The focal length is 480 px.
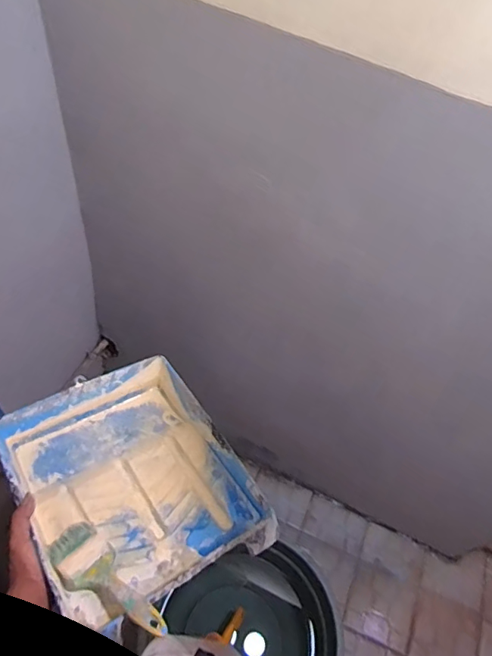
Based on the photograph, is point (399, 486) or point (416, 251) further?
point (399, 486)

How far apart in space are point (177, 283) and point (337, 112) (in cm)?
59.4

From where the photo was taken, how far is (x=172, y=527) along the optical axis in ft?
2.24

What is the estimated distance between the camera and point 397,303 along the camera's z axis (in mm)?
1304

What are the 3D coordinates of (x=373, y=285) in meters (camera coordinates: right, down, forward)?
(0.346, -0.114, 1.297)

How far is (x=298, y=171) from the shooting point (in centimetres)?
118.6

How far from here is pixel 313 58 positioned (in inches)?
40.87

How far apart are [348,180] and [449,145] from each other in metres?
0.24

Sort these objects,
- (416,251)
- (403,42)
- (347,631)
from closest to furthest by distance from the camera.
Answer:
(403,42) < (416,251) < (347,631)

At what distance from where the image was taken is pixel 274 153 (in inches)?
45.82

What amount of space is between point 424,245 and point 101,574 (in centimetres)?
104.8

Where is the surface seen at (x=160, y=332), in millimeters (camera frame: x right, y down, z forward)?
(-252, 12, 1415)

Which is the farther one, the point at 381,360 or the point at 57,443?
the point at 381,360

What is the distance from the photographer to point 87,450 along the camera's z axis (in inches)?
30.75

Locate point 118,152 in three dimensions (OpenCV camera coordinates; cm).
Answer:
(-28.8, -39.5, 107.9)

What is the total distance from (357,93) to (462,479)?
1188 mm

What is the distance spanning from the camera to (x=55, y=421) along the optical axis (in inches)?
31.03

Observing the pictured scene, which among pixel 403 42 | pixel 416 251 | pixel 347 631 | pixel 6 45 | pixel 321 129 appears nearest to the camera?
pixel 403 42

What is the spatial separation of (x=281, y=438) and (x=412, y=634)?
0.71 metres

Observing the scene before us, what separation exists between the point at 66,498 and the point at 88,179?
0.72m

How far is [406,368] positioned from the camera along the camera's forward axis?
4.428ft

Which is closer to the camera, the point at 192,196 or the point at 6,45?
the point at 6,45

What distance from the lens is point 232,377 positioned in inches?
56.64
